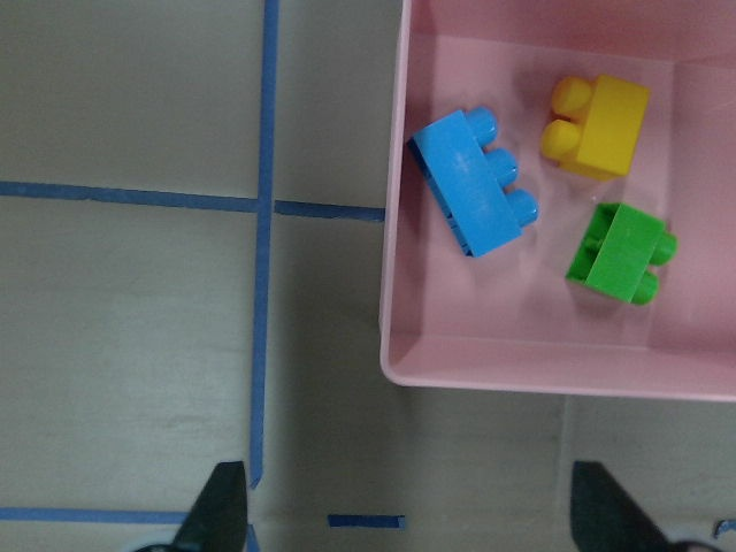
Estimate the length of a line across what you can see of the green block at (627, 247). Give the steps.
Real size ≈ 6.2 cm
Endpoints: (607, 293), (643, 213)
Size in pixels = √((643 − 607)² + (293 − 213)²) = 88 px
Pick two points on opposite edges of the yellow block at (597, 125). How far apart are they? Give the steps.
Real size ≈ 5.3 cm
Endpoints: (561, 116), (637, 136)
Size in pixels = √((637 − 561)² + (136 − 116)²) = 79 px
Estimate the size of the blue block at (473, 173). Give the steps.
Real size ≈ 9.5 cm
Endpoints: (445, 118), (508, 242)
Size in pixels = √((508 − 445)² + (242 − 118)²) = 139 px
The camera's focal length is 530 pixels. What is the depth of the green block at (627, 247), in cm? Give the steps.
Distance from the camera = focal length × real size ÷ size in pixels = 530 × 6.2 ÷ 88 = 37.3 cm
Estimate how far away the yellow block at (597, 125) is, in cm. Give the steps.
Distance from the camera = focal length × real size ÷ size in pixels = 530 × 5.3 ÷ 79 = 35.6 cm
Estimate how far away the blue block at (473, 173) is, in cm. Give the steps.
Distance from the camera = focal length × real size ÷ size in pixels = 530 × 9.5 ÷ 139 = 36.2 cm
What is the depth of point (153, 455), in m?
0.423
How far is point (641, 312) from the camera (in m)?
0.415
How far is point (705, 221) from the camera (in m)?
0.415
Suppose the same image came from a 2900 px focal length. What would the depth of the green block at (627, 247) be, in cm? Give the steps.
Distance from the camera = focal length × real size ÷ size in pixels = 2900 × 6.2 ÷ 88 = 204.3 cm
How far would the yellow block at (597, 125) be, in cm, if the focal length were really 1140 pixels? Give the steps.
Distance from the camera = focal length × real size ÷ size in pixels = 1140 × 5.3 ÷ 79 = 76.5 cm
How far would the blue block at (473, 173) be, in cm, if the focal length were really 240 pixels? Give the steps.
Distance from the camera = focal length × real size ÷ size in pixels = 240 × 9.5 ÷ 139 = 16.4 cm
